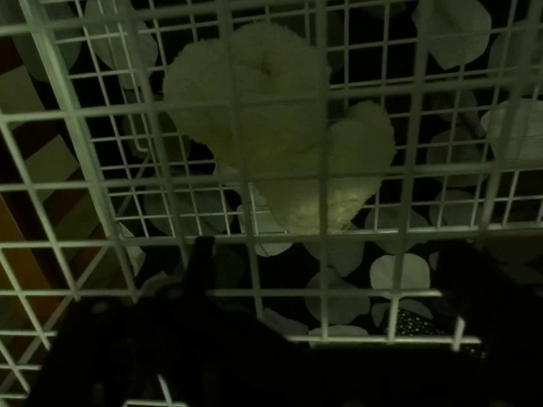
**The spot at pixel (523, 280) — depth, in m? Round it.**
I'd say 0.59 m.

**How far from the spot at pixel (14, 44) is the spot at pixel (12, 87), in m? Round it.**
The distance is about 0.06 m.

**How far apart, point to point, are the spot at pixel (421, 210) and the spot at pixel (417, 311), in m? Round it.**
Just about 0.17 m.

**How far away from the viewer does the spot at pixel (3, 99) sit, in m? Round it.**
I'd say 0.46 m.

**Which lies at a shorter distance from the camera: the spot at pixel (14, 44) or the spot at pixel (417, 311)?**
The spot at pixel (14, 44) is in front.

**In this picture, how far from the camera is the spot at pixel (12, 87), in m? Round it.**
0.48 m.

**Pick the farther one: the spot at pixel (421, 210) or the spot at pixel (442, 22).**
Farther: the spot at pixel (421, 210)

